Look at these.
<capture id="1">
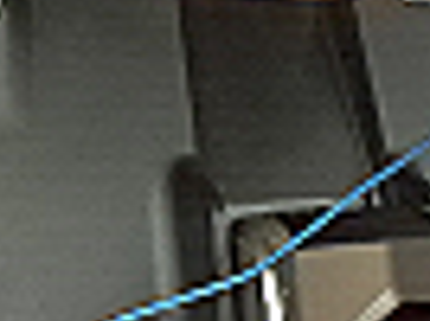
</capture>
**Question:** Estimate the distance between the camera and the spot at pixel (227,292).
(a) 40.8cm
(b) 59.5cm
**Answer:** (a) 40.8cm

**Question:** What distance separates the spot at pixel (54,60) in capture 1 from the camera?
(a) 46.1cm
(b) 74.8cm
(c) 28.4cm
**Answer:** (a) 46.1cm

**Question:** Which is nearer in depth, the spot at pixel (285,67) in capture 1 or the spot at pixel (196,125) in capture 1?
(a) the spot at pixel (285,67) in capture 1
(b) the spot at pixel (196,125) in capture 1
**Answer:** (b) the spot at pixel (196,125) in capture 1

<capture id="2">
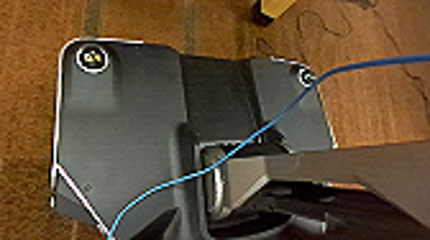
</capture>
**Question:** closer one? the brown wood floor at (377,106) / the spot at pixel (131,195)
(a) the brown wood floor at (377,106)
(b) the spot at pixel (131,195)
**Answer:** (b) the spot at pixel (131,195)

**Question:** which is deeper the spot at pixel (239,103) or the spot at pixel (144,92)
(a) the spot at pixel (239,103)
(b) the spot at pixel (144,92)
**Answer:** (a) the spot at pixel (239,103)

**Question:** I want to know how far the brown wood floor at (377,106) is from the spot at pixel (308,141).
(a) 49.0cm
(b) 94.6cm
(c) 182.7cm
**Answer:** (b) 94.6cm

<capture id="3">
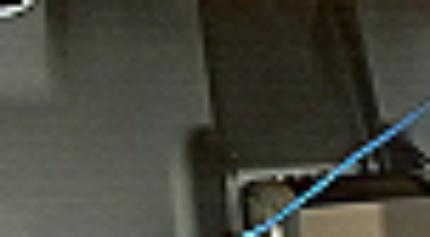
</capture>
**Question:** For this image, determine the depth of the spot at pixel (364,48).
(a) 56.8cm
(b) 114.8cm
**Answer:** (a) 56.8cm

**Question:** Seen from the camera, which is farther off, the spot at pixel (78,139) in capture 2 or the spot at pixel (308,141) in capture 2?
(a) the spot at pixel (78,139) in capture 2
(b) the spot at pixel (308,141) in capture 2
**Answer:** (b) the spot at pixel (308,141) in capture 2

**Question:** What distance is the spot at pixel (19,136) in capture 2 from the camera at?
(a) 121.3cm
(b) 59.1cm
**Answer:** (b) 59.1cm

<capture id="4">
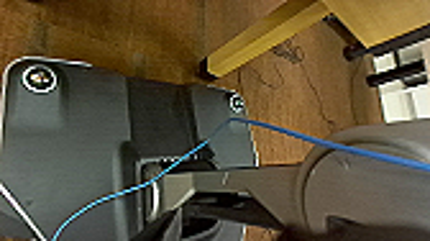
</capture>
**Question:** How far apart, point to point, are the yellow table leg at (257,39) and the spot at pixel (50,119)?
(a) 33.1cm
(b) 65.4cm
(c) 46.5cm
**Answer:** (b) 65.4cm

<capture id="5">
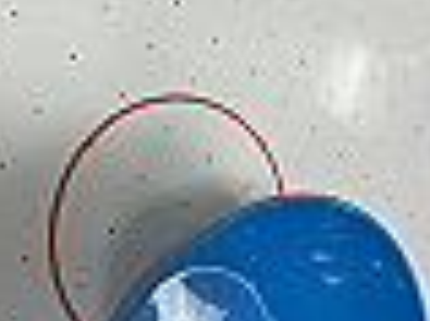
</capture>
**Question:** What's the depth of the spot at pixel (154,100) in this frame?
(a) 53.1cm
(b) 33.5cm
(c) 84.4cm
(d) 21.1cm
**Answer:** (d) 21.1cm

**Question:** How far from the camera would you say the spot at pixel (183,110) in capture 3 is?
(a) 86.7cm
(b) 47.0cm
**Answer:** (b) 47.0cm

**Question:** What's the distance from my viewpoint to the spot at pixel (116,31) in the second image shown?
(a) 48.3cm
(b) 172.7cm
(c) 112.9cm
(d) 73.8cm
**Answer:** (d) 73.8cm

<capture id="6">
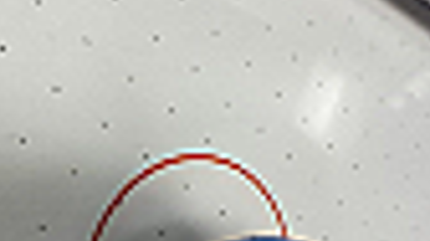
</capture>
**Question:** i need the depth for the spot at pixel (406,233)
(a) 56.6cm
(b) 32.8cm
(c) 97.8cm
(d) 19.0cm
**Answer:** (b) 32.8cm

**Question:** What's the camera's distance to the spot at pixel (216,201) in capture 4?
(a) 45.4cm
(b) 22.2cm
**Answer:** (a) 45.4cm

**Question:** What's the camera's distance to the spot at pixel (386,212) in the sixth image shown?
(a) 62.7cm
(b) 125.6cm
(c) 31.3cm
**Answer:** (c) 31.3cm

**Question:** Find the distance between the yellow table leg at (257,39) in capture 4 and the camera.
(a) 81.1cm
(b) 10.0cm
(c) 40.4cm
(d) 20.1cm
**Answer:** (a) 81.1cm

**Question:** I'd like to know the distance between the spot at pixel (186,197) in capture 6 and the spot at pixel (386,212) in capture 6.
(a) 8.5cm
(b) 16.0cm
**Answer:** (b) 16.0cm

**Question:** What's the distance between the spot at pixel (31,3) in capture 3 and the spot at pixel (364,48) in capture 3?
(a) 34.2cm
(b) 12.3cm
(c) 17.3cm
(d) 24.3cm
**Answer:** (a) 34.2cm

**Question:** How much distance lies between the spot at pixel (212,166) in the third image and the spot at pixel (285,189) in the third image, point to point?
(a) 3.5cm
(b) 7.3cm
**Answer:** (b) 7.3cm

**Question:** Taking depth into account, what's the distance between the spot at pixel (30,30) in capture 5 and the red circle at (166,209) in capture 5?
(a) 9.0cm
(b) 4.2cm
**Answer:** (a) 9.0cm

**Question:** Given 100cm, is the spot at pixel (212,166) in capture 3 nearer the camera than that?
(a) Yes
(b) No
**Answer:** (a) Yes

